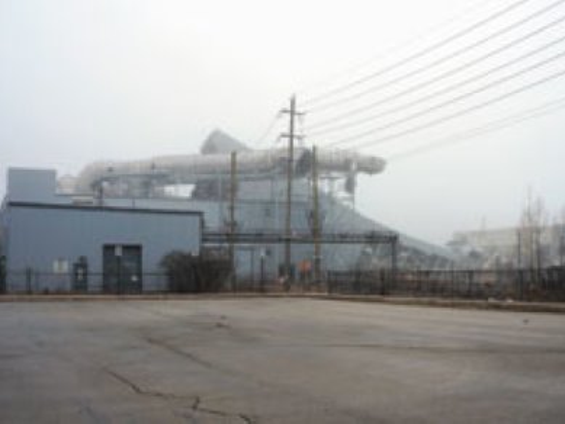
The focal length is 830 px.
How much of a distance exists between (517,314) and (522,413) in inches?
824

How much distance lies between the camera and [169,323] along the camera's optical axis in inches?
985

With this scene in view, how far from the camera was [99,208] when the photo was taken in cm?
5872

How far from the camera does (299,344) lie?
17.3 metres

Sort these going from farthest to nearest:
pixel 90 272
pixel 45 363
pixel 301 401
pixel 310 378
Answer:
pixel 90 272 → pixel 45 363 → pixel 310 378 → pixel 301 401

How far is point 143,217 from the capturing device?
2377 inches

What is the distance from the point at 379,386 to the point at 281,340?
7.73 m

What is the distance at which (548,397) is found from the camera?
9.59 metres

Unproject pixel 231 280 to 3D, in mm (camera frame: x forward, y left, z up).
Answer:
(55778, 3367, -4599)

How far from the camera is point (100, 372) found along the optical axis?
13.1 m

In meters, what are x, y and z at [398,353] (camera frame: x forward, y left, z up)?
(15.07, -2.12, -2.59)

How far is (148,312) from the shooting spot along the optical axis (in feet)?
103

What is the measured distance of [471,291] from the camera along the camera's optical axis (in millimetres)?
39955

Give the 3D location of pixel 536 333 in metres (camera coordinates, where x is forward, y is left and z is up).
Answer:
(19.25, -5.99, -2.86)

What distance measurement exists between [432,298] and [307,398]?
94.9ft

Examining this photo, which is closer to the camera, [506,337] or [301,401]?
[301,401]

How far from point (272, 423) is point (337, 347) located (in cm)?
809

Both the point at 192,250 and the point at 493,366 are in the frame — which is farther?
the point at 192,250

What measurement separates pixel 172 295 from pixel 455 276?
53.7 feet

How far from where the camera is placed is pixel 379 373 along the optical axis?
12211 millimetres

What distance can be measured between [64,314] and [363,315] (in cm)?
1089

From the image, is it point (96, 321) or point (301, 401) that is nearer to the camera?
point (301, 401)

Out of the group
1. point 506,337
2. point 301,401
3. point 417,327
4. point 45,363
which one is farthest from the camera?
point 417,327
